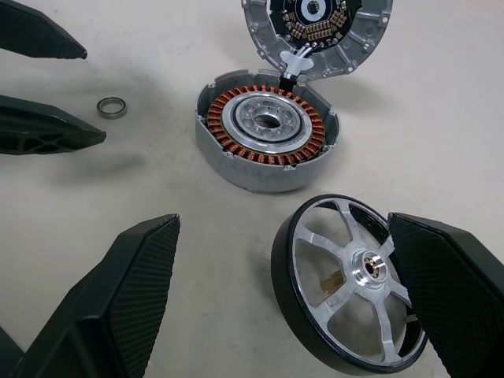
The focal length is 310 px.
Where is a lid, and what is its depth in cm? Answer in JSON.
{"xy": [312, 39], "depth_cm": 20.7}
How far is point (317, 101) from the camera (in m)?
0.209
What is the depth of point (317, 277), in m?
0.162
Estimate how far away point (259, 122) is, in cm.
20.1
